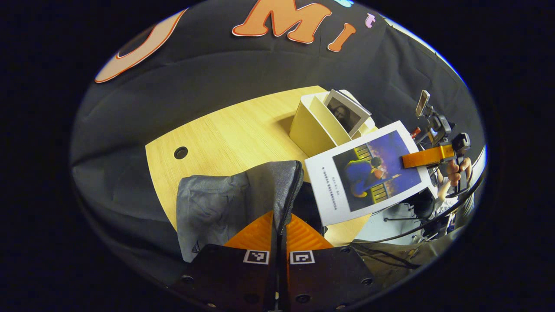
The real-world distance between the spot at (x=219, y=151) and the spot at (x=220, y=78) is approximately 12.2 in.
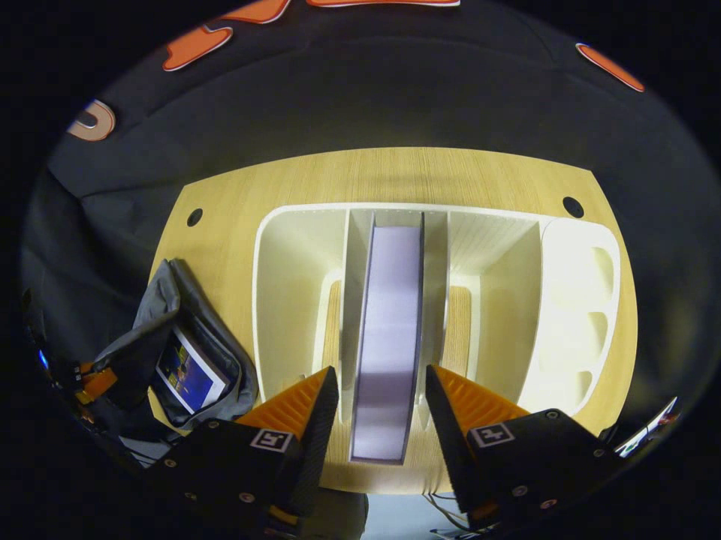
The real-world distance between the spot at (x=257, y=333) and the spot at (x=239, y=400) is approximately 9.2 in.
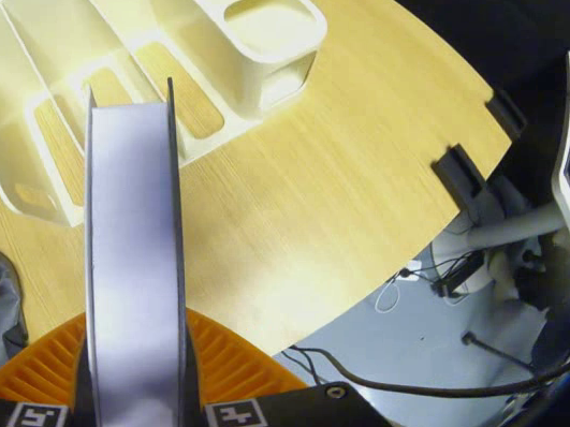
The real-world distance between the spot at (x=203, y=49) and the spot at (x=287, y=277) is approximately 11.1 in.
